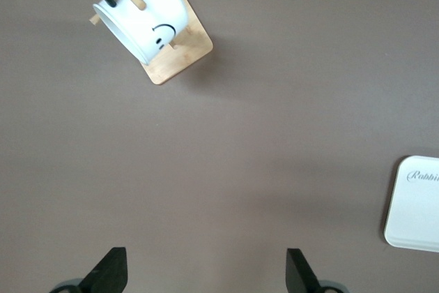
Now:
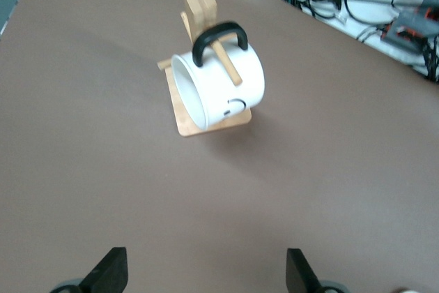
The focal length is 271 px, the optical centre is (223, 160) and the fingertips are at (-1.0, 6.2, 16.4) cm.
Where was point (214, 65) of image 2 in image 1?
[126, 0]
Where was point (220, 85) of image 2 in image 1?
[136, 16]
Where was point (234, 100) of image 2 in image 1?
[158, 26]
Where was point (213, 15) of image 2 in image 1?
out of view
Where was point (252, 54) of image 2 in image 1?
out of view
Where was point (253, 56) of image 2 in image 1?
out of view
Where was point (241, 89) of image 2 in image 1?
[158, 13]
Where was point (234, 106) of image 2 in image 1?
[162, 32]
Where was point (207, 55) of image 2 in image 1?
out of view
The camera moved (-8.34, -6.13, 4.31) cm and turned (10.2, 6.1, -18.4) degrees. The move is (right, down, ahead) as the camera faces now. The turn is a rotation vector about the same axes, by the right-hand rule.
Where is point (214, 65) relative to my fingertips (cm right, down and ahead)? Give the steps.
Match in image 1: (126, 0)
Lens distortion: small
Corrected for the turn = (126, 0) rotated by (-10.2, -6.1, 18.4) degrees = (149, 30)
Shift in x = 149 - 214 = -65 px
Pixels from centre = 149 - 223 = -74 px
Depth = (focal length * move right - pixels from centre * move ahead) / shift = (271 * (-8.34) - (-74) * 4.31) / (-65) = (-2260.14 - (-318.94)) / (-65) = -1941.2 / (-65) = 29.9 cm
Right of the camera = (x - centre x) * depth / focal length = (214 - 223) * 29.9 / 271 = -1.0 cm
Down from the camera = (y - centre y) * depth / focal length = (65 - 160) * 29.9 / 271 = -10.5 cm
From the fingertips = (right, down, depth) - fingertips = (-1.0, -10.5, 29.9) - (-1.0, 6.2, 16.4) = (0.0, -16.7, 13.5) cm
Would the fingertips close on that exact spot? no
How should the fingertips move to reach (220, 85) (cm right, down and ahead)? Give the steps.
Match in image 1: (136, 16)
Lens distortion: small
Corrected for the turn = (136, 16) rotated by (-10.2, -6.1, 18.4) degrees = (153, 46)
Shift in x = 153 - 220 = -67 px
Pixels from centre = 153 - 223 = -70 px
Depth = (focal length * move right - pixels from centre * move ahead) / shift = (271 * (-8.34) - (-70) * 4.31) / (-67) = (-2260.14 - (-301.7)) / (-67) = -1958.44 / (-67) = 29.2 cm
Right of the camera = (x - centre x) * depth / focal length = (220 - 223) * 29.2 / 271 = -0.3 cm
Down from the camera = (y - centre y) * depth / focal length = (85 - 160) * 29.2 / 271 = -8.1 cm
From the fingertips = (right, down, depth) - fingertips = (-0.3, -8.1, 29.2) - (-1.0, 6.2, 16.4) = (0.7, -14.3, 12.8) cm
Would the fingertips close on that exact spot? no
